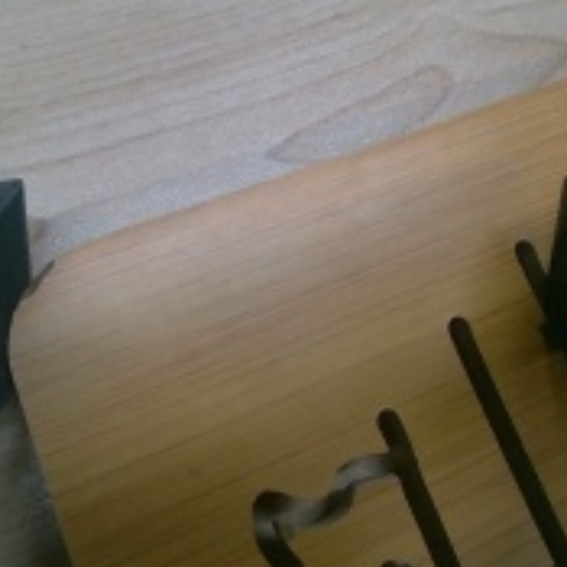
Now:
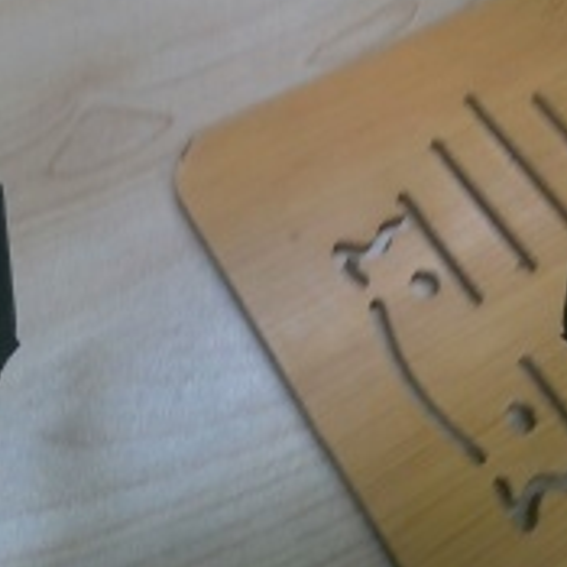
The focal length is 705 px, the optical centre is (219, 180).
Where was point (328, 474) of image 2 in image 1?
out of view
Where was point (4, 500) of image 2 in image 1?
out of view
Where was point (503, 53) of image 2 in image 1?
out of view
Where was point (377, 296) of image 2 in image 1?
out of view
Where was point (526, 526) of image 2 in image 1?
out of view
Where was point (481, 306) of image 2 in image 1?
out of view
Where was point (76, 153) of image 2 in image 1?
out of view
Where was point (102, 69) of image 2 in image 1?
out of view
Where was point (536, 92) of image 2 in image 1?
out of view
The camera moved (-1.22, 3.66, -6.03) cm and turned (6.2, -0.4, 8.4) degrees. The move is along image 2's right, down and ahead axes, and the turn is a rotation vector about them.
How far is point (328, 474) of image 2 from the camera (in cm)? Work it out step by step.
Match in image 1: out of view, so can't triangulate
Depth ≈ 13.3 cm
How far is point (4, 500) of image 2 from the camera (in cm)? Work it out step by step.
Match in image 1: out of view, so can't triangulate
Depth ≈ 12.9 cm
